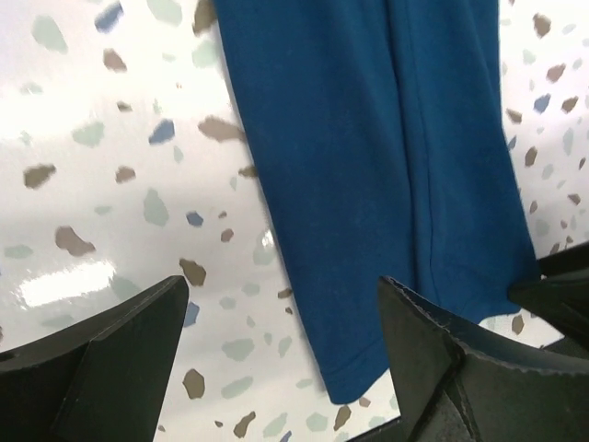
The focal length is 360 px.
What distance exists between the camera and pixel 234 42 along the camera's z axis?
0.616 ft

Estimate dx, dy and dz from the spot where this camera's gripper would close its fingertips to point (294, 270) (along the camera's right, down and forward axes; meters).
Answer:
(0.004, 0.004, 0.076)

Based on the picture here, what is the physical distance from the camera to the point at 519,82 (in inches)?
10.57

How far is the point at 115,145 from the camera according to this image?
18.2 centimetres

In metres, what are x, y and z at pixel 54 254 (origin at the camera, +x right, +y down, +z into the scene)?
(-0.125, 0.016, 0.180)

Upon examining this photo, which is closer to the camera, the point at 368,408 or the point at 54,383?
the point at 54,383

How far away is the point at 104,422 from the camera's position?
8.4 centimetres

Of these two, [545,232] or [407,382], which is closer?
[407,382]

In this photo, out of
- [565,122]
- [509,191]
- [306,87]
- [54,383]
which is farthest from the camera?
[565,122]

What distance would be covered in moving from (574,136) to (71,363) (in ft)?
1.224

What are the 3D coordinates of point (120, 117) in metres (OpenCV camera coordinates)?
(-0.091, -0.054, 0.180)

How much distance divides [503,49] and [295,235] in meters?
0.205

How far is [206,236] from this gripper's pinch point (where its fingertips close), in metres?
0.075

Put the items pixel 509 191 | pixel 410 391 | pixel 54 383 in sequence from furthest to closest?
pixel 509 191 → pixel 410 391 → pixel 54 383

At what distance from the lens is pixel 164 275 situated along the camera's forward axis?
201 mm

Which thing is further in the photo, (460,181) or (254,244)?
(460,181)

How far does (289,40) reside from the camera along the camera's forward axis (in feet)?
0.646

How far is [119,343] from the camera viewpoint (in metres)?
0.090

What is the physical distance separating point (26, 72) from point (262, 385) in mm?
215

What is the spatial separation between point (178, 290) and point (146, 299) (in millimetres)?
23

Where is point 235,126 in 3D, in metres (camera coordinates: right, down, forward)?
(-0.037, -0.055, 0.201)

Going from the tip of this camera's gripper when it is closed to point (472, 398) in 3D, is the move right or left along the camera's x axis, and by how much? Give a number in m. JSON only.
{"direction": "right", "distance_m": 0.041}

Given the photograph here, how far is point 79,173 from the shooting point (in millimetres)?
178

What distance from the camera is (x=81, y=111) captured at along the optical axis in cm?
17.4

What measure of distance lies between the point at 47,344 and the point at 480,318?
0.936ft

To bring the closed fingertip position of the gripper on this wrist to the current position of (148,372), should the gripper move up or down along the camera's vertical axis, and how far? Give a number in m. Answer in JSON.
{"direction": "down", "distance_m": 0.020}

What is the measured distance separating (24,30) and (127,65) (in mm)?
43
